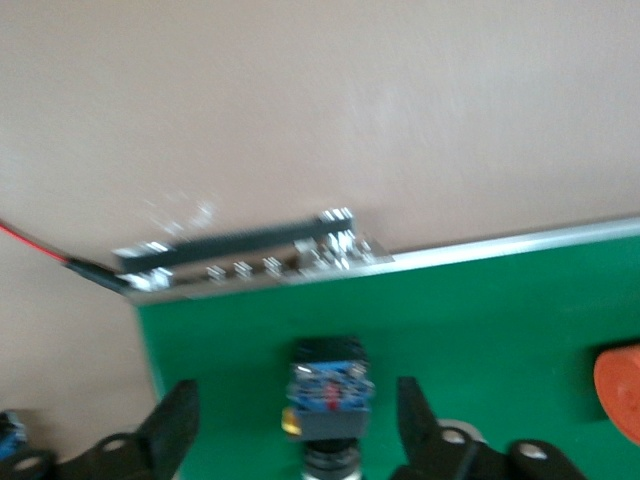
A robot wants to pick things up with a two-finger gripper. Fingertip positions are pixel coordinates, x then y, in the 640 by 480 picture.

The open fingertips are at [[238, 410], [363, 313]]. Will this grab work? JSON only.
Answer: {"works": false, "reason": "slips"}

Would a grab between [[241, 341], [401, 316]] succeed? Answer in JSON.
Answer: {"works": false, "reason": "slips"}

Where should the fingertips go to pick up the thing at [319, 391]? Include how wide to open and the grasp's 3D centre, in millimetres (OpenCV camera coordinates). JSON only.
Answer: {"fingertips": [[267, 386], [387, 386]], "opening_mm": 61, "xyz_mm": [2, 72, 196]}

